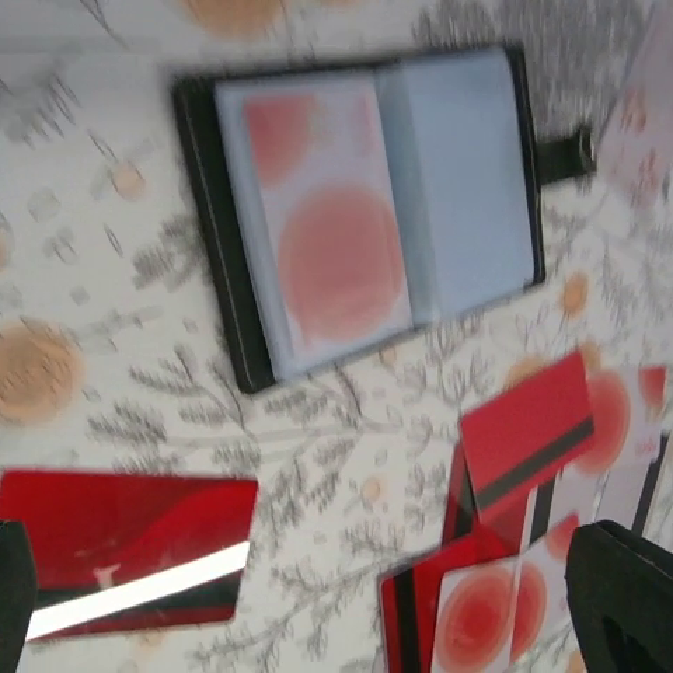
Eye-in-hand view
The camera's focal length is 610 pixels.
Input: If the two vertical halves of the frame changed places, would the red card at pixel <121, 526> be found to the left of the centre line?
Output: No
Input: Suppose a sheet of paper hides the photo's right half. Would most of the red card at pixel <121, 526> be hidden?
Output: No
